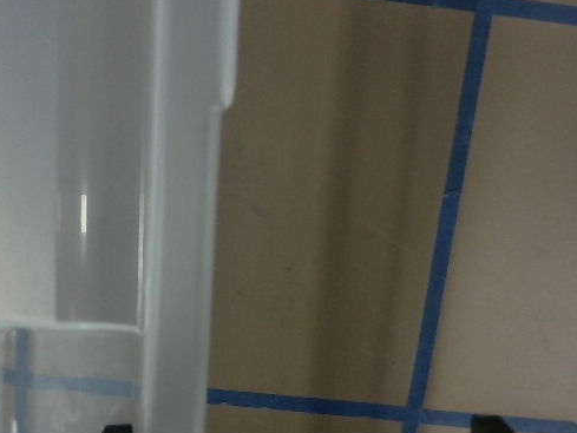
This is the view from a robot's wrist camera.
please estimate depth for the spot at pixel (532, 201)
About 323 millimeters
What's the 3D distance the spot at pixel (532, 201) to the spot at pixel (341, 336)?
About 135 millimeters
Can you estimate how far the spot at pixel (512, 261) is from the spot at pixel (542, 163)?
About 58 millimeters
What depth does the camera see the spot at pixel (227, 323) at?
About 318 millimeters
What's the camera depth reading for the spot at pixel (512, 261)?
About 327 millimeters
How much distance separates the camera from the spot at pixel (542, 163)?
About 320 millimeters
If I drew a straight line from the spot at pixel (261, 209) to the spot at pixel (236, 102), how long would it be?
About 61 millimeters
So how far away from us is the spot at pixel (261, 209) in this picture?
About 310 millimeters
